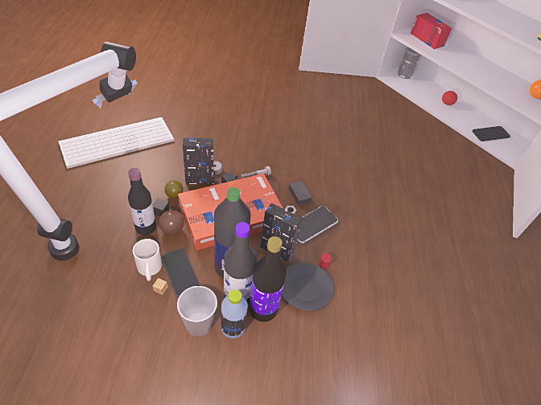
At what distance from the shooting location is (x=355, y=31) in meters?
1.746

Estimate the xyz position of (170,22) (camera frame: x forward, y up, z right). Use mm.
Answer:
(2058, 868, -482)

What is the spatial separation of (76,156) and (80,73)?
550 millimetres

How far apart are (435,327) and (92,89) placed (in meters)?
1.465

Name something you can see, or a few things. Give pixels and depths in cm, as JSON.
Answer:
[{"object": "keyboard", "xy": [114, 142], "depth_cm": 145.7}, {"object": "bottle", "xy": [239, 263], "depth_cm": 96.9}, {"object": "block", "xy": [299, 193], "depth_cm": 137.2}]

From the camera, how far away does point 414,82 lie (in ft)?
6.197

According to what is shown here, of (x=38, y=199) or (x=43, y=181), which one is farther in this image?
(x=43, y=181)

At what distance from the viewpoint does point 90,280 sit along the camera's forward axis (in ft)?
3.718

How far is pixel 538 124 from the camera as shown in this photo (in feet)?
5.375

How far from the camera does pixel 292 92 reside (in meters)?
1.776

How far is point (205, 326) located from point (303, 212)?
1.646 feet

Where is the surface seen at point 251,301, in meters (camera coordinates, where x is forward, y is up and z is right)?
(1.065, -0.248, -0.047)

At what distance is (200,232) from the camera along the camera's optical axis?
120.1 cm

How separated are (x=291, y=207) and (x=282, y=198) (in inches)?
2.35

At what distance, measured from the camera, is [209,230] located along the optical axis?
1209 mm

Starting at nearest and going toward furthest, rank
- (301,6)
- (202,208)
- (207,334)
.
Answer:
(207,334), (202,208), (301,6)

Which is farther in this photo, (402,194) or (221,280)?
(402,194)

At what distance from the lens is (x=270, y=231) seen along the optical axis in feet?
3.825
